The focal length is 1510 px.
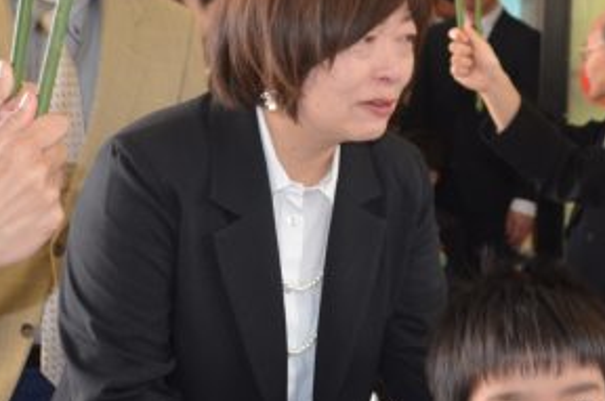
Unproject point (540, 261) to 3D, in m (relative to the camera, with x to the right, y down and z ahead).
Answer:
(0.29, 0.07, 1.83)

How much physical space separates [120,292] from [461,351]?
392mm

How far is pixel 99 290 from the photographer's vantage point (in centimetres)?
163

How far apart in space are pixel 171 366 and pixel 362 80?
0.38 meters

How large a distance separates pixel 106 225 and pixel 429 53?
3797 millimetres

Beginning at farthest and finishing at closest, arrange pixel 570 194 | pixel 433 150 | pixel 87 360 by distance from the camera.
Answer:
pixel 433 150 > pixel 570 194 > pixel 87 360

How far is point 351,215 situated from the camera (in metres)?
1.78

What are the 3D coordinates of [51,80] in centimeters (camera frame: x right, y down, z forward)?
(-23, -11, 140)

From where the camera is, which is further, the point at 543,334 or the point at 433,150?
the point at 433,150

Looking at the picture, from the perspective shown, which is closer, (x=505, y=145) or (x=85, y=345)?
(x=85, y=345)

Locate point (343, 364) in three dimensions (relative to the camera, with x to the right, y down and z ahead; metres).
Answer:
(0.05, 0.19, 1.76)

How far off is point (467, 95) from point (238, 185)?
363 centimetres

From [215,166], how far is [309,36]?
0.18 m

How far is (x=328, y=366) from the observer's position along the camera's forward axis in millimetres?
1751

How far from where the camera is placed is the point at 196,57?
2471 millimetres

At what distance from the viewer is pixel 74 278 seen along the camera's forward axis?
1.66 meters

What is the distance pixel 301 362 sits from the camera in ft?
5.79

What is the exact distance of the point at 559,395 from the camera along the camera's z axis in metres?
1.68

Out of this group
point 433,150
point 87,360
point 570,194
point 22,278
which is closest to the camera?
point 87,360

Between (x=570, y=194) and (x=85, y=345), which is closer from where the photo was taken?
(x=85, y=345)

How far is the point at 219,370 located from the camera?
1.69m

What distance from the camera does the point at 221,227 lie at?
1.68 meters

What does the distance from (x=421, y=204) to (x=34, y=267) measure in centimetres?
63
